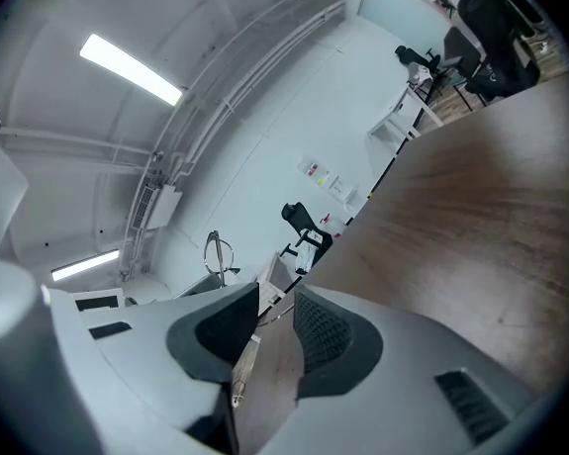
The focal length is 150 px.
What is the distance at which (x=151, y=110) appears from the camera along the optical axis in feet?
4.474

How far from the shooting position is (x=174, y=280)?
123.59 inches

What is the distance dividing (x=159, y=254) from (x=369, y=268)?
4261mm

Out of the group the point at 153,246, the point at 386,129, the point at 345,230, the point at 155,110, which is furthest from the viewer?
the point at 153,246

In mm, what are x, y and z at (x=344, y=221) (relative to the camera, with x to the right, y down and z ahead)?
(989, -96, 2386)

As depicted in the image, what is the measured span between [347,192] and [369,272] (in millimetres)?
1932

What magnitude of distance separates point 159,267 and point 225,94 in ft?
13.811

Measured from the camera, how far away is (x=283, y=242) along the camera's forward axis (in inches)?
101.37

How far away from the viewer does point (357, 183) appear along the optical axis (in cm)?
223.5

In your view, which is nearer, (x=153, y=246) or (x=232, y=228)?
(x=232, y=228)

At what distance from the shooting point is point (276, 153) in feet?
7.462

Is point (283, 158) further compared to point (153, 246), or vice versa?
point (153, 246)

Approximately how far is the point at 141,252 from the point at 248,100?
3.972 m

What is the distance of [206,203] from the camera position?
2598 mm

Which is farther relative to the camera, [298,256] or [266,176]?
[266,176]

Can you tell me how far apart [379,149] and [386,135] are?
1.032ft

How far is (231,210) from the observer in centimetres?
257.2

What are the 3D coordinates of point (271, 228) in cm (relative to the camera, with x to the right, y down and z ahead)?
(-21.9, 2.7, 255.1)

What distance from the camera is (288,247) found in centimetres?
209.7

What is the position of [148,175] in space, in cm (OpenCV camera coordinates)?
(-225.3, -82.7, 186.5)

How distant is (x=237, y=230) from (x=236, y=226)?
9.2 cm

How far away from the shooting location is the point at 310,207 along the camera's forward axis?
2397 millimetres

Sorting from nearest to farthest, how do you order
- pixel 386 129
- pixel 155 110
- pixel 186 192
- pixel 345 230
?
pixel 345 230 → pixel 155 110 → pixel 386 129 → pixel 186 192
